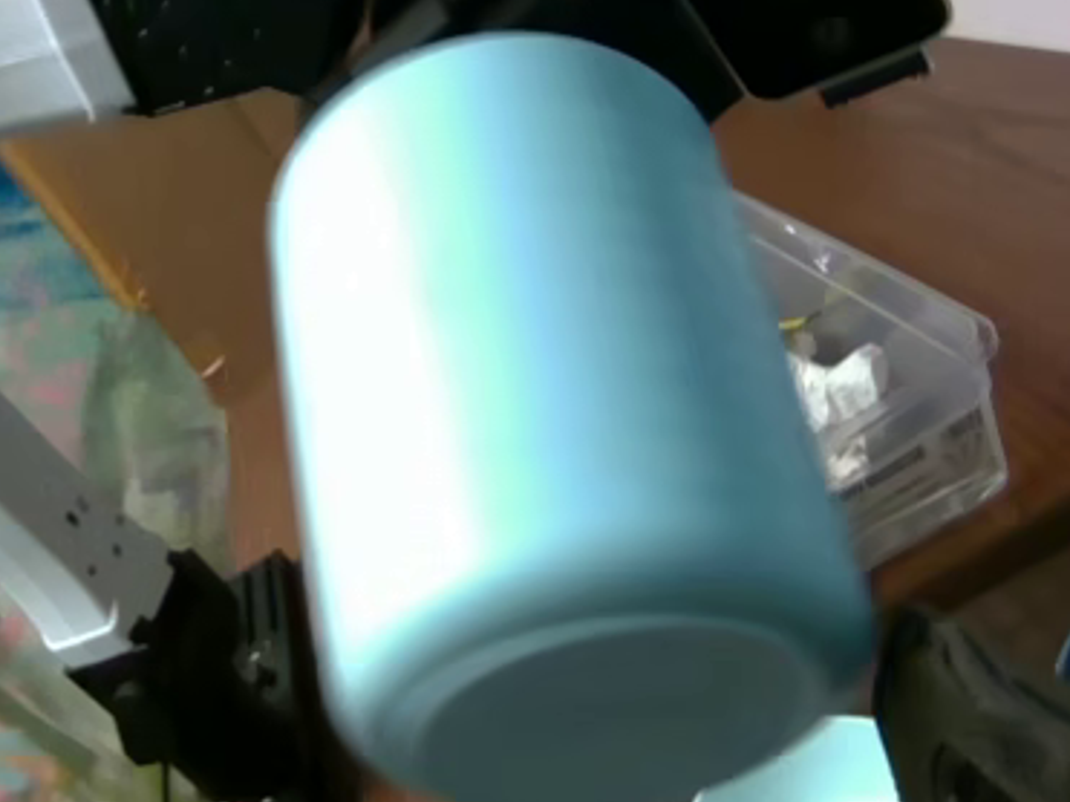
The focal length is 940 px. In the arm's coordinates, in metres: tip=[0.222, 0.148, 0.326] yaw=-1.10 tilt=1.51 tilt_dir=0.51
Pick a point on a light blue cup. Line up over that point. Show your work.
Light blue cup: pixel (586, 584)
Going straight down, the gripper lands at: (399, 691)
Gap right in the image ≈ 0.024 m
Gap up in the image ≈ -0.002 m
Image right, in the arm's axes = (cos(yaw), sin(yaw)) = (cos(-1.10), sin(-1.10)) = (0.454, -0.891)
Image up, in the arm's axes = (-sin(yaw), cos(yaw)) = (0.891, 0.454)
Move = gap right · image right + gap up · image up = 0.024 · (0.454, -0.891) + (-0.002) · (0.891, 0.454) = (0.009, -0.022) m
Target = tip + move = (0.222, 0.148) + (0.009, -0.022) = (0.231, 0.126) m
Length of the move = √(0.009² + (-0.022)²) = 0.024 m
Lined up to begin with (within 0.02 m)? 0.024 ≥ 0.02, so no
